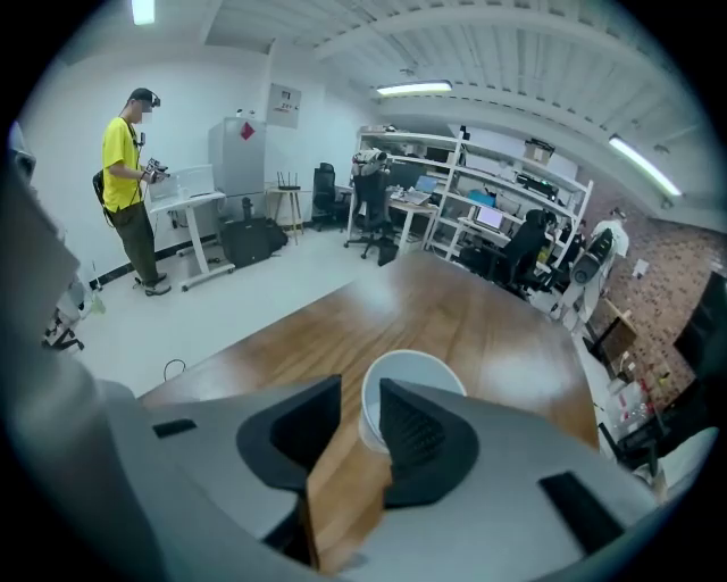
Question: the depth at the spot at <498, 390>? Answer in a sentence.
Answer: The image puts the spot at <498, 390> at a depth of 0.19 meters.

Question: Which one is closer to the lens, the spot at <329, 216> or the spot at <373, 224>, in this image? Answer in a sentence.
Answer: Checking the spot at <329, 216> against the spot at <373, 224>, the one with less depth is the spot at <373, 224>.

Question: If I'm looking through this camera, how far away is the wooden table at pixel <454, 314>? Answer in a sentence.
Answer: The estimated depth of the wooden table at pixel <454, 314> from the camera is 0.32 meters.

